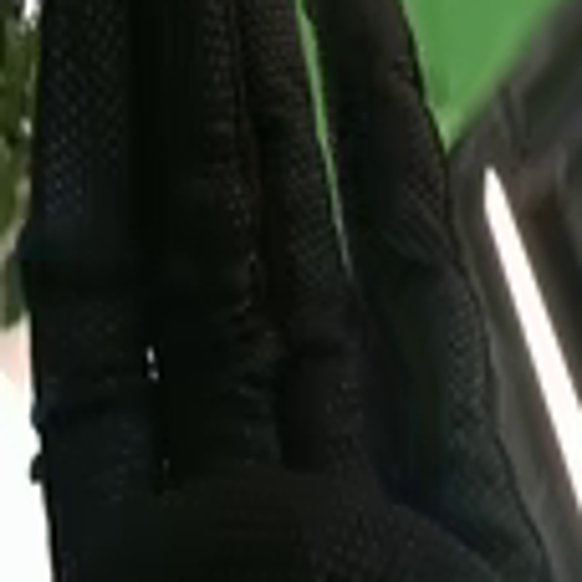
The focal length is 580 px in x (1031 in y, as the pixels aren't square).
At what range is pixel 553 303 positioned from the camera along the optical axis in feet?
7.75

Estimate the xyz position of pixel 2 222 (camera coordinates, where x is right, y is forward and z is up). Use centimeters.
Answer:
(-135.8, 269.8, 18.6)

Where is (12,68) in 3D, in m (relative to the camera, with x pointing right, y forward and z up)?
(-1.275, 2.597, 0.574)

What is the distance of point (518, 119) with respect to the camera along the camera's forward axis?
9.262ft

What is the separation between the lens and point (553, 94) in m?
2.69

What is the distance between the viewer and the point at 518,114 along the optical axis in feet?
9.28

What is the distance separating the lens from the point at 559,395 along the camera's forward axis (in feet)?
6.50

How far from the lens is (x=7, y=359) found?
105.20 inches

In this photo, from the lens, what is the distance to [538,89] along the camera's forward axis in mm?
2773

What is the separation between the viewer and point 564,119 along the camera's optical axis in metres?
2.60

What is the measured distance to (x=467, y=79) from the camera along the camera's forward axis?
58.47 inches
